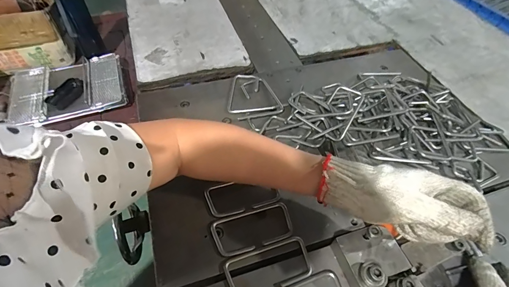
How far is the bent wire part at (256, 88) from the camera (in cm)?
53.8
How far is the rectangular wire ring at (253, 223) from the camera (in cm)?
38.1
